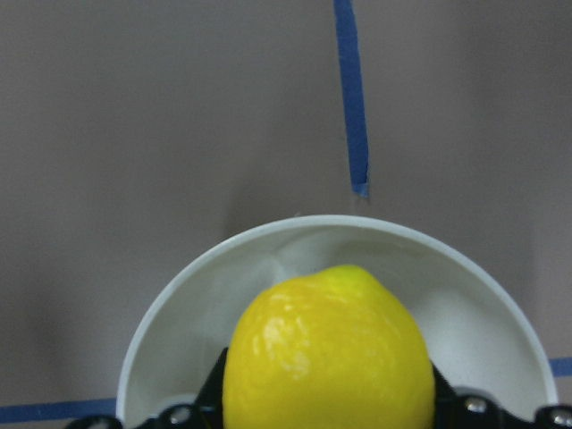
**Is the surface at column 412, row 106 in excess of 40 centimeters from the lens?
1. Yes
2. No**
2. No

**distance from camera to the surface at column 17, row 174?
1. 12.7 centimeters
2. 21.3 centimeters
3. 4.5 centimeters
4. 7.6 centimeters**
2. 21.3 centimeters

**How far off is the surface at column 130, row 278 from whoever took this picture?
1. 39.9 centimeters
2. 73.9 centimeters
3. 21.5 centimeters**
3. 21.5 centimeters

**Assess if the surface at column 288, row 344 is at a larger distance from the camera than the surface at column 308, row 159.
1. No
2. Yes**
1. No

